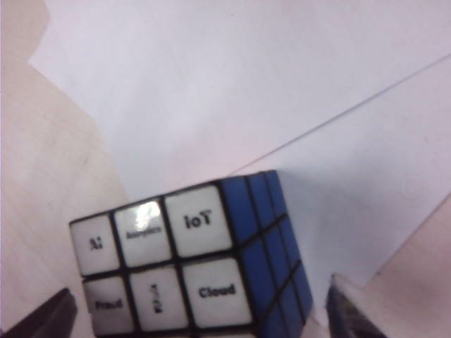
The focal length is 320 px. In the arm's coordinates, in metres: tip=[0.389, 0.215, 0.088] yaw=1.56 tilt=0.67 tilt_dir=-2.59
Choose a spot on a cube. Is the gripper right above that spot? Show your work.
Cube: pixel (191, 270)
Going straight down, the gripper lands at: (199, 292)
Error right in the picture: about 0.002 m
Error up in the picture: about 0.009 m
Picture right, in the arm's axes = (cos(yaw), sin(yaw)) = (cos(1.56), sin(1.56)) = (0.011, 1.000)
Picture up, in the arm's axes = (-sin(yaw), cos(yaw)) = (-1.000, 0.011)
Move = error right * picture right + error up * picture up = 0.002 * (0.011, 1.000) + 0.009 * (-1.000, 0.011) = (-0.009, 0.002) m
New position = tip + move = (0.389, 0.215) + (-0.009, 0.002) = (0.380, 0.217) m
Distance to move = sqrt((-0.009)^2 + 0.002^2) = 0.009 m
Lined up (within 0.02 m)? 0.009 < 0.02, so yes
